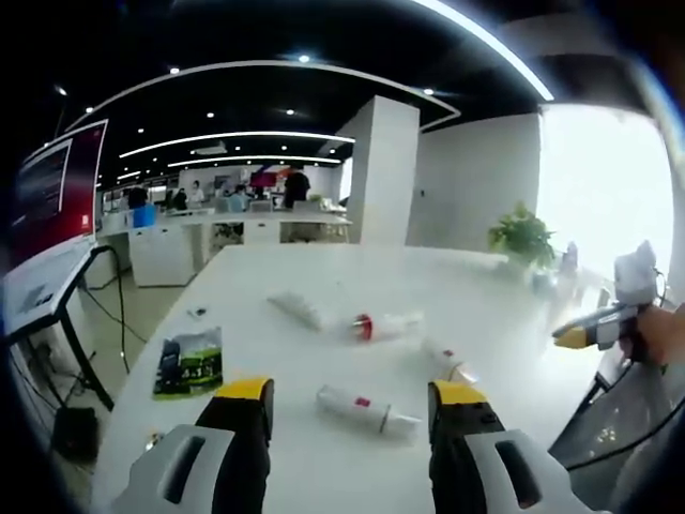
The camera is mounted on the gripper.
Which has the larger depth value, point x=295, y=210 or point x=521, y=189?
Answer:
Farther: point x=295, y=210
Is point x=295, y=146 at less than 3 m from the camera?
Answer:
Nope.
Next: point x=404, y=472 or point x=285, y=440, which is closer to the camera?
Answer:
The closer one is point x=404, y=472.
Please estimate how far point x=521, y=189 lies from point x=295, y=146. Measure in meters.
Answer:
Straight line: 5.48 m.
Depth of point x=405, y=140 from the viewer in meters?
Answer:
About 2.49 m from the camera.
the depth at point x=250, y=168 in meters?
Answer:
It's 5.15 m away.
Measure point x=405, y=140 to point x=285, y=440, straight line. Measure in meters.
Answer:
About 3.14 m.
